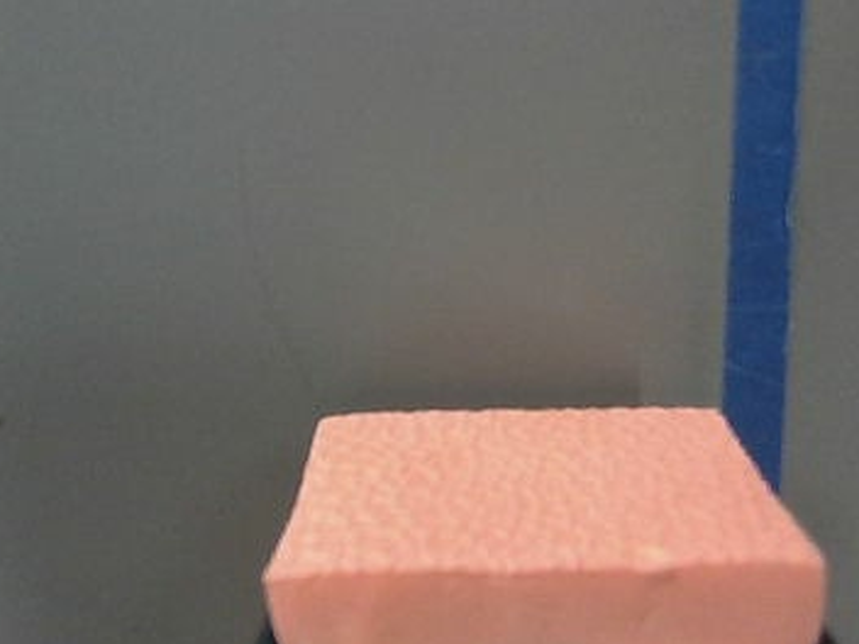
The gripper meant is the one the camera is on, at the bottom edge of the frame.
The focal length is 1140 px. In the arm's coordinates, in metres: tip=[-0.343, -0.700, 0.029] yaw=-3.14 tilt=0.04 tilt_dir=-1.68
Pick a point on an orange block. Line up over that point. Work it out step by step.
Orange block: at (545, 613)
Going straight down, the gripper lands at: (531, 617)
Offset right in the image ≈ 0.000 m
Offset up in the image ≈ 0.015 m
Image right, in the arm's axes = (cos(yaw), sin(yaw)) = (cos(-3.14), sin(-3.14)) = (-1.000, -0.002)
Image up, in the arm's axes = (-sin(yaw), cos(yaw)) = (0.002, -1.000)
Move = offset right × image right + offset up × image up = 0.000 × (-1.000, -0.002) + 0.015 × (0.002, -1.000) = (0.000, -0.015) m
Goal = tip + move = (-0.343, -0.700) + (0.000, -0.015) = (-0.343, -0.715) m
Length of the move = √(0.000² + (-0.015)²) = 0.015 m
Already lined up (within 0.02 m)? 0.015 < 0.02, so yes
